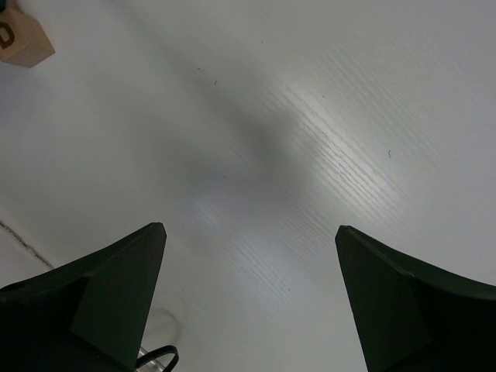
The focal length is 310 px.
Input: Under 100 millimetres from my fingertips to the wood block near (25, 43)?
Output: No.
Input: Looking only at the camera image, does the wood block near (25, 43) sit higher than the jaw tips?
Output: Yes.
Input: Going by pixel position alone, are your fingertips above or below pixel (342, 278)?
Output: Above.
